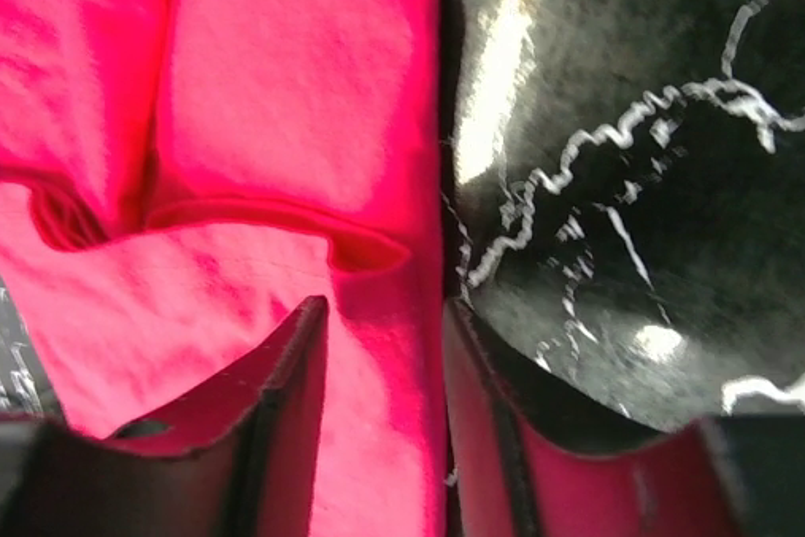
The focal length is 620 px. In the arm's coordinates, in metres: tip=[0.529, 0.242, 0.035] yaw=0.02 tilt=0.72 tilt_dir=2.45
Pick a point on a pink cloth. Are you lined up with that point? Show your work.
Pink cloth: at (196, 23)
Where the gripper would land if lowered straight down: (396, 298)
Offset right in the image ≈ -0.064 m
Offset up in the image ≈ 0.061 m
Image right, in the arm's axes = (cos(yaw), sin(yaw)) = (cos(0.02), sin(0.02)) = (1.000, 0.020)
Image up, in the arm's axes = (-sin(yaw), cos(yaw)) = (-0.020, 1.000)
Move = offset right × image right + offset up × image up = -0.064 × (1.000, 0.020) + 0.061 × (-0.020, 1.000) = (-0.065, 0.060) m
Goal = tip + move = (0.529, 0.242) + (-0.065, 0.060) = (0.464, 0.302) m
Length of the move = √((-0.065)² + 0.060²) = 0.088 m
Lined up (within 0.02 m)? 0.088 ≥ 0.02, so no
